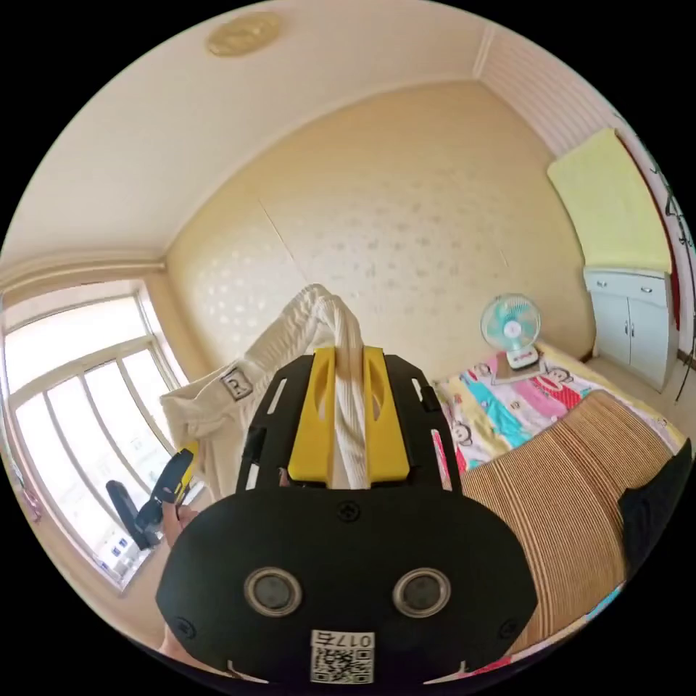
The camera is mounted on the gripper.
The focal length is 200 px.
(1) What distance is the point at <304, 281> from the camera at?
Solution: approximately 1592 mm
